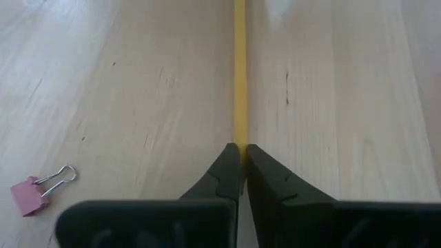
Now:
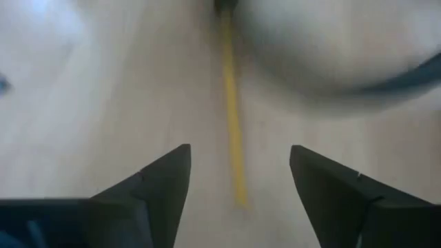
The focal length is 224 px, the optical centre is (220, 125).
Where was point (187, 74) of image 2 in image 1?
out of view
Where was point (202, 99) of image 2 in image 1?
[218, 16]
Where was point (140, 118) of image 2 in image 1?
[135, 37]
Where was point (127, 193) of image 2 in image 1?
on the gripper
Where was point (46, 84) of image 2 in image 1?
out of view
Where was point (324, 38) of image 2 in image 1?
out of view
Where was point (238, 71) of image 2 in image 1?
out of view
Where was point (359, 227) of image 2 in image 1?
on the gripper
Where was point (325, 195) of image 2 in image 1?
on the gripper
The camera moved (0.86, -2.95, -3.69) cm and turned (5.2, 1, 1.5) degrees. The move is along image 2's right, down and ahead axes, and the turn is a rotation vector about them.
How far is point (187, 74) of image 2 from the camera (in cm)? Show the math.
In image 1: out of view, so can't triangulate
Depth by eye ≈ 17.3 cm
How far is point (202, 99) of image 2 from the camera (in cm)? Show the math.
In image 1: (218, 16)
Lens distortion: small
Corrected for the turn = (218, 16) rotated by (-5.2, -1, -1.5) degrees = (212, 40)
Shift in y = 40 - 99 = -59 px
Pixels from centre = 40 - 125 = -85 px
Depth = (focal length × move down - pixels from centre × move ahead) / shift = (224 × (-2.95) - (-85) × (-3.69)) / (-59) = (-660.8 - 313.65) / (-59) = -974.45 / (-59) = 16.5 cm
